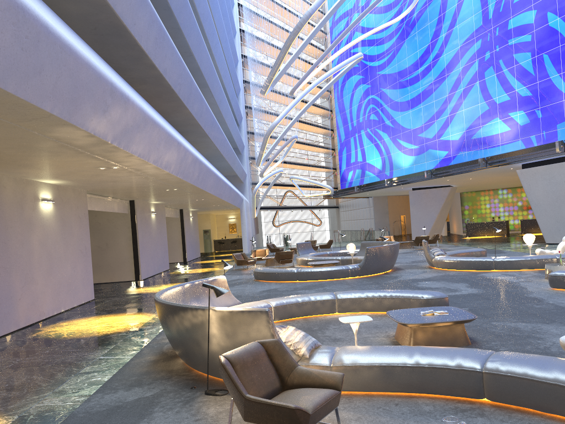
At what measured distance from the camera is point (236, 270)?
22478 mm

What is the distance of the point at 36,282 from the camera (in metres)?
11.8

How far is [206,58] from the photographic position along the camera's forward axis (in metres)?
20.3

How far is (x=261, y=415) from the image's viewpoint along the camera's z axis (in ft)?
13.4

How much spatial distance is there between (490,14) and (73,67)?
27.0 m

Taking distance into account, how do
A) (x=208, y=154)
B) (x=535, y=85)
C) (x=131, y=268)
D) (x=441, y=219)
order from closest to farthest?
(x=131, y=268) < (x=535, y=85) < (x=208, y=154) < (x=441, y=219)

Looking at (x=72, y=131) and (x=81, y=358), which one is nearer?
(x=72, y=131)

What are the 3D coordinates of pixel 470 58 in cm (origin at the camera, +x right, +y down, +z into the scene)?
(1100, -997, 2863)

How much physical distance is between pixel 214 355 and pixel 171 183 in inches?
396

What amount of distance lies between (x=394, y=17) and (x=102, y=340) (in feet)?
112

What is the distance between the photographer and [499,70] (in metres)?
26.6

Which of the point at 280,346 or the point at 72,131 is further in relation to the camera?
the point at 72,131

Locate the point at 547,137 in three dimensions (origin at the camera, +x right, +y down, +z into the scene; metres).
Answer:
(12.93, -4.47, 23.91)

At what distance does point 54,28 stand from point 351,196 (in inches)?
1711

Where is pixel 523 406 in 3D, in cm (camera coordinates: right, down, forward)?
(223, 165, 453)

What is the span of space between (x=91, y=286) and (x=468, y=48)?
24892 millimetres

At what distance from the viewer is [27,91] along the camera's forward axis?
5.33 metres

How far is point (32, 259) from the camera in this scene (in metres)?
11.7

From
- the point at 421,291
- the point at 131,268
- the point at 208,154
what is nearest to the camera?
the point at 421,291

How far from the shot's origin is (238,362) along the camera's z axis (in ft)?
14.5

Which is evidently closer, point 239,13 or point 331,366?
point 331,366

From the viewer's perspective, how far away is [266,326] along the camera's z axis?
536 cm

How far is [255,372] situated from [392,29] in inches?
1441
